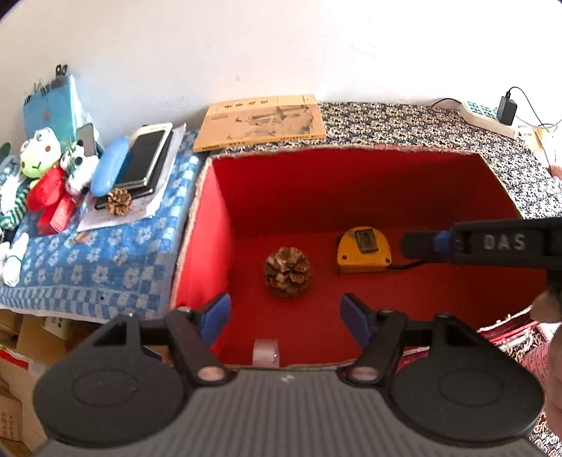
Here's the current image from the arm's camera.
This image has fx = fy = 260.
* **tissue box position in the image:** not in view
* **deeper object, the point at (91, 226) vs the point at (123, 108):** the point at (123, 108)
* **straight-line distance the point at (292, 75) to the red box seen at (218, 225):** 42.7 centimeters
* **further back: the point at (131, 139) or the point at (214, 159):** the point at (131, 139)
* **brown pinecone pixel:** (287, 271)
